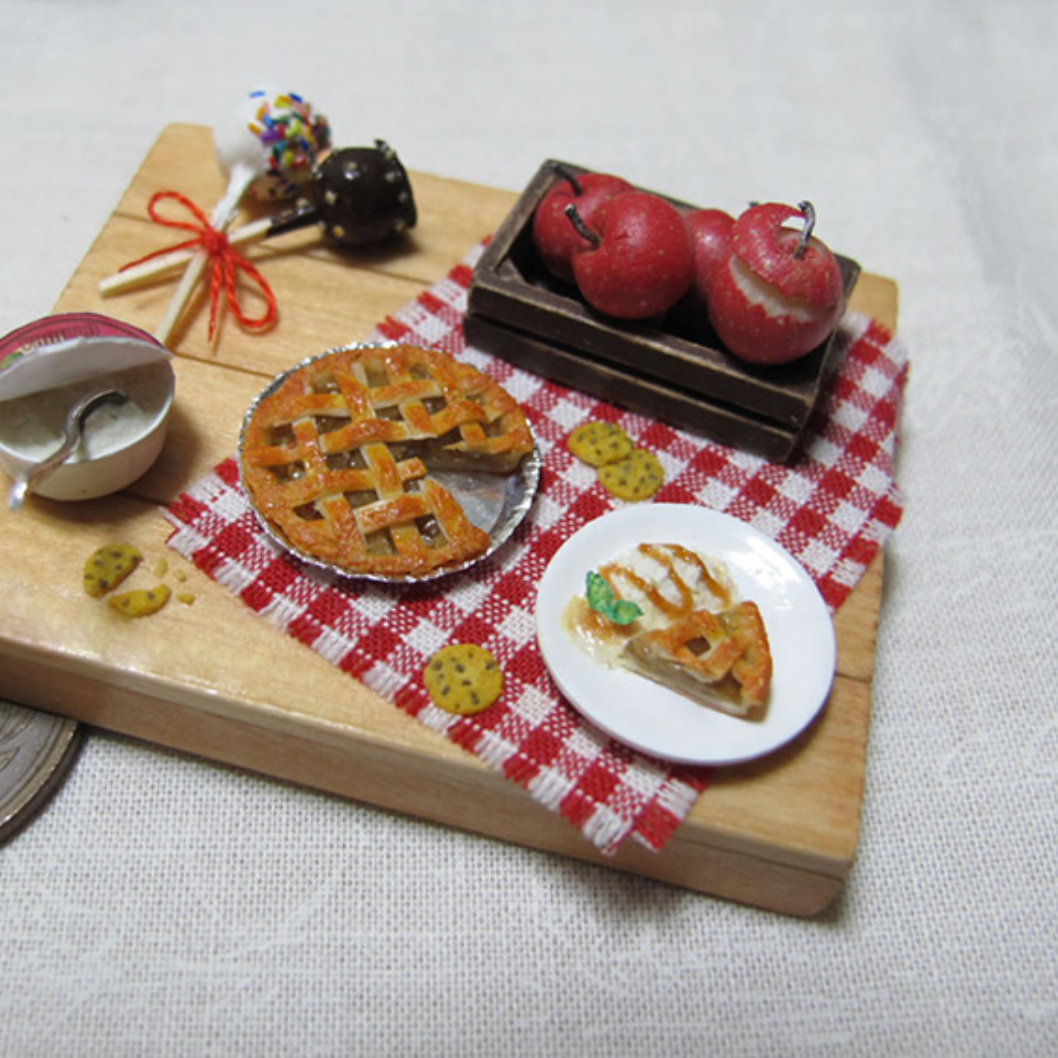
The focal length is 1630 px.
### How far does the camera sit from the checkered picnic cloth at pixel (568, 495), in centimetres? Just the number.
10.0

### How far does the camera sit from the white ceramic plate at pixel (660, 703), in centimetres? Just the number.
8.9

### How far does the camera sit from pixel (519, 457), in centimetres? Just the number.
9.8

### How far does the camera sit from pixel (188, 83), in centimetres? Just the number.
14.4

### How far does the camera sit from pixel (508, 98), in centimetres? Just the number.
14.5

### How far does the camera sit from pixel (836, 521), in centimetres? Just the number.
9.9

